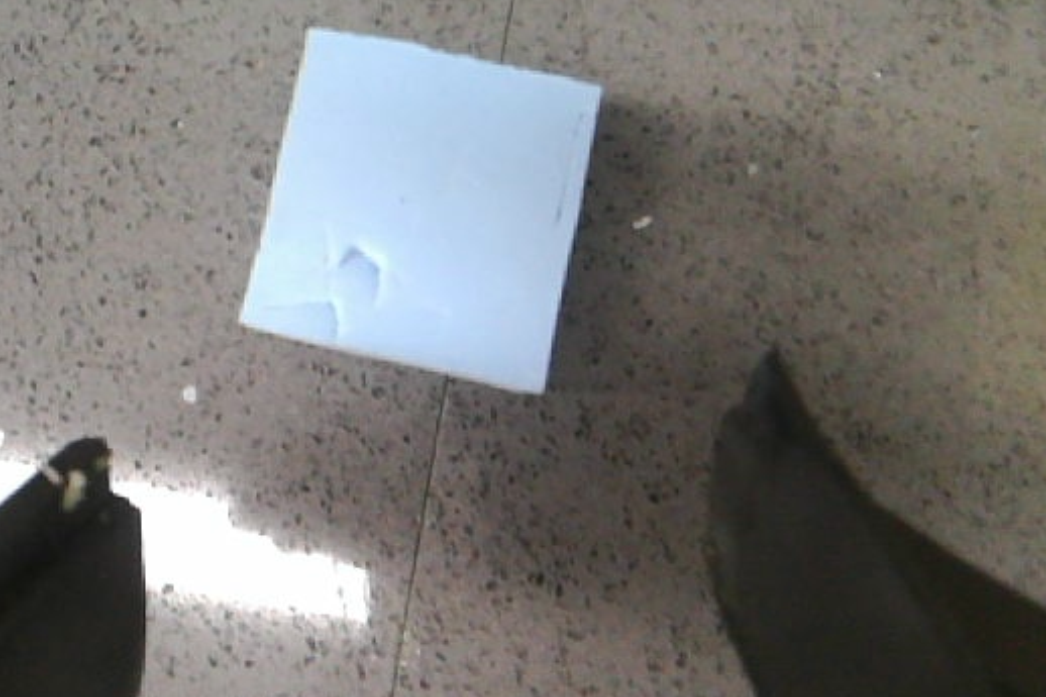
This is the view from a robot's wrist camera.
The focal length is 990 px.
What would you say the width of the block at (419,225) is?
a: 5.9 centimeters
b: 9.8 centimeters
a

